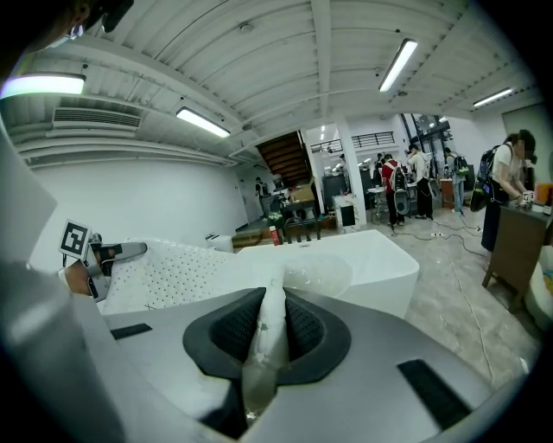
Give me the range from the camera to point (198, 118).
1.44 meters
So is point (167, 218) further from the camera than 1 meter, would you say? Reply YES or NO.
YES
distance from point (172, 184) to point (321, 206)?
3.48 meters
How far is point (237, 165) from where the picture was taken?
4.67 meters
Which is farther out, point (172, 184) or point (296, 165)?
Point (296, 165)
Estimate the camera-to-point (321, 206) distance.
3.15 meters
